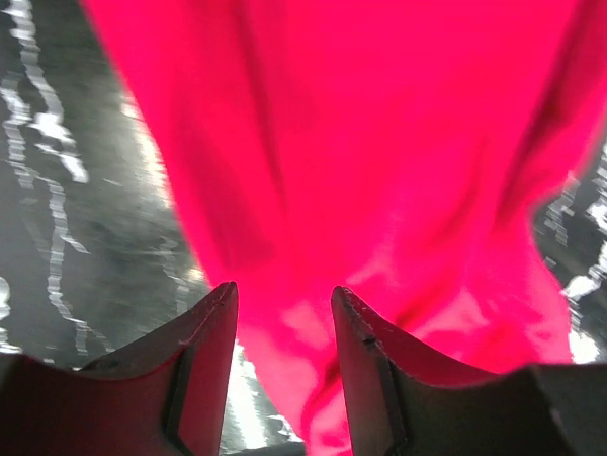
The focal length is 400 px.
> How far does the red cloth @ column 372, row 147 sit to either side of the jaws?
Right 1.3 inches.
> How deep is the red cloth @ column 372, row 147 relative to the fingertips, in the gripper's pointing direction?
1.8 inches.
